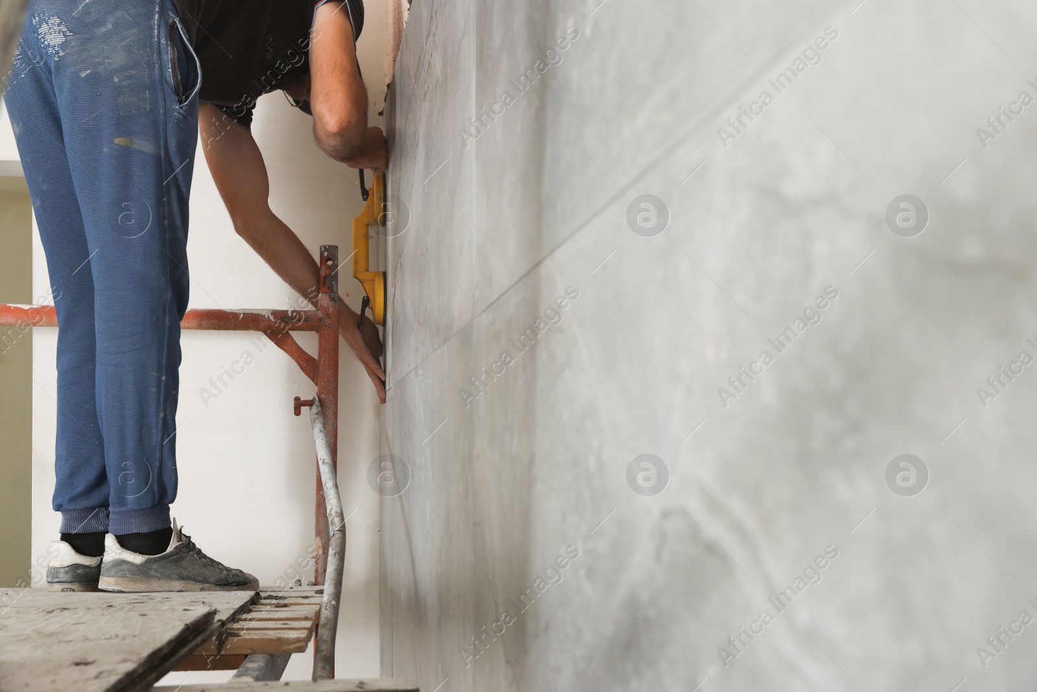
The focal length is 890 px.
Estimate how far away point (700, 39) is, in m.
0.733
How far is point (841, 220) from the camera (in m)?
0.658
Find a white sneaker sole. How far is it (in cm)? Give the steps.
Location: (162, 585)
Opposite edges: (98, 583), (257, 587)
Apparent size = sqrt((257 - 98)^2 + (587 - 583)^2) = 159 px
Actual size: about 26.3 cm
Depth = focal length * actual size / apparent size = 890 * 26.3 / 159 = 147.2 cm
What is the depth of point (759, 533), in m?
0.689
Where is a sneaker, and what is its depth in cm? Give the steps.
Location: (168, 569)
Opposite edges: (102, 565), (257, 581)
Apparent size = sqrt((257 - 102)^2 + (581 - 565)^2) = 156 px
Actual size: about 26.1 cm
Depth = focal length * actual size / apparent size = 890 * 26.1 / 156 = 148.9 cm
